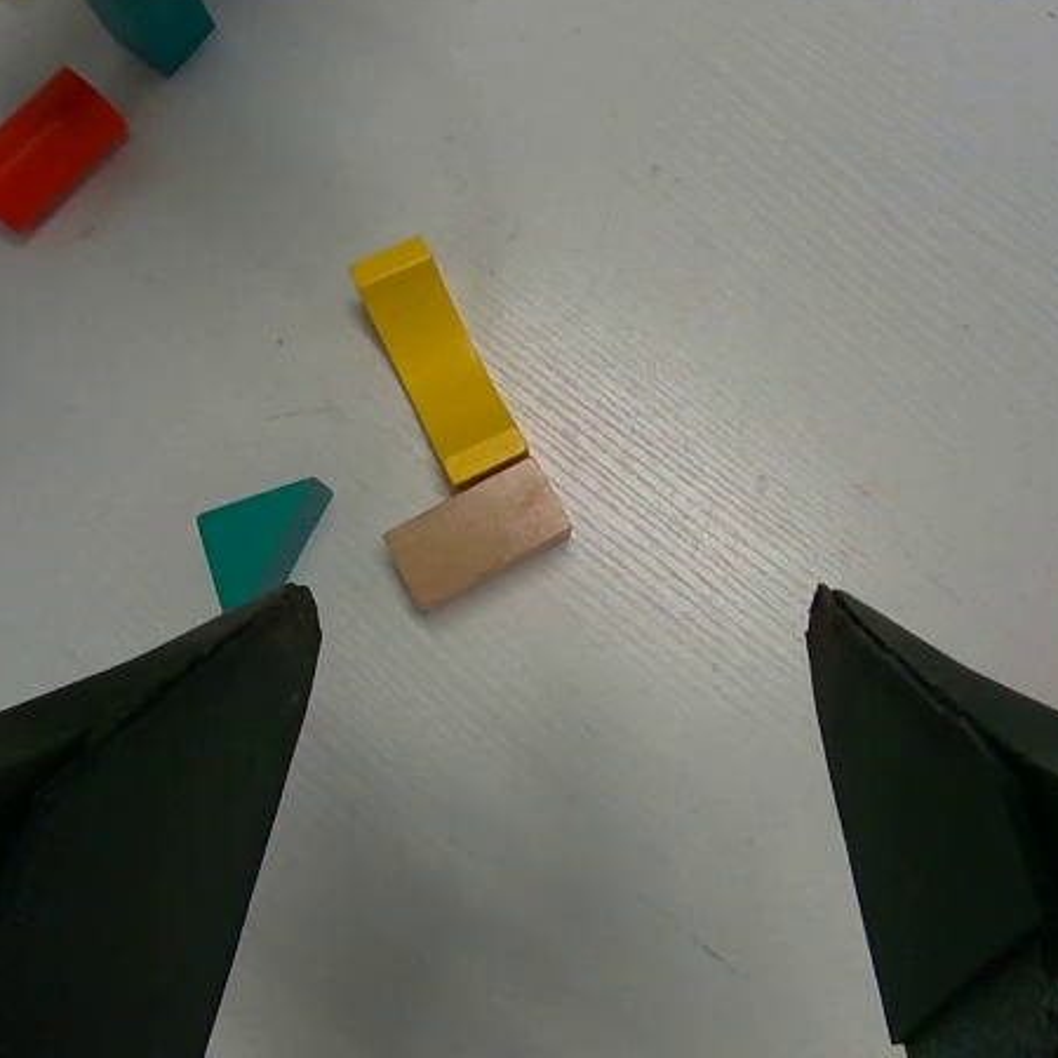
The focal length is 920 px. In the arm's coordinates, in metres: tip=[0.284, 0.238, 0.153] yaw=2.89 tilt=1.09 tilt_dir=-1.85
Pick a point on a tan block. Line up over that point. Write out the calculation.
Tan block: at (476, 537)
Where the gripper would land: (559, 651)
Offset right in the image: about -0.024 m
Offset up in the image: about 0.031 m
Image right, in the arm's axes = (cos(yaw), sin(yaw)) = (cos(2.89), sin(2.89)) = (-0.969, 0.249)
Image up, in the arm's axes = (-sin(yaw), cos(yaw)) = (-0.249, -0.969)
Move = offset right * image right + offset up * image up = -0.024 * (-0.969, 0.249) + 0.031 * (-0.249, -0.969) = (0.016, -0.036) m
New position = tip + move = (0.284, 0.238) + (0.016, -0.036) = (0.300, 0.202) m
Distance to move = sqrt(0.016^2 + (-0.036)^2) = 0.039 m
Lined up already (within 0.02 m)? 0.039 >= 0.02, so no
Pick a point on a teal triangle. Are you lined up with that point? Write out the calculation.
Teal triangle: at (259, 537)
Where the gripper would land: (559, 651)
Offset right in the image: about -0.086 m
Offset up in the image: about 0.030 m
Image right, in the arm's axes = (cos(yaw), sin(yaw)) = (cos(2.89), sin(2.89)) = (-0.969, 0.249)
Image up, in the arm's axes = (-sin(yaw), cos(yaw)) = (-0.249, -0.969)
Move = offset right * image right + offset up * image up = -0.086 * (-0.969, 0.249) + 0.030 * (-0.249, -0.969) = (0.076, -0.050) m
New position = tip + move = (0.284, 0.238) + (0.076, -0.050) = (0.360, 0.188) m
Distance to move = sqrt(0.076^2 + (-0.050)^2) = 0.091 m
Lined up (within 0.02 m)? 0.091 >= 0.02, so no
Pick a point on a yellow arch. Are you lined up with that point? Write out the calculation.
Yellow arch: at (440, 360)
Where the gripper would land: (559, 651)
Offset right in the image: about -0.038 m
Offset up in the image: about 0.087 m
Image right, in the arm's axes = (cos(yaw), sin(yaw)) = (cos(2.89), sin(2.89)) = (-0.969, 0.249)
Image up, in the arm's axes = (-sin(yaw), cos(yaw)) = (-0.249, -0.969)
Move = offset right * image right + offset up * image up = -0.038 * (-0.969, 0.249) + 0.087 * (-0.249, -0.969) = (0.015, -0.094) m
New position = tip + move = (0.284, 0.238) + (0.015, -0.094) = (0.299, 0.144) m
Distance to move = sqrt(0.015^2 + (-0.094)^2) = 0.095 m
Lined up (within 0.02 m)? 0.095 >= 0.02, so no
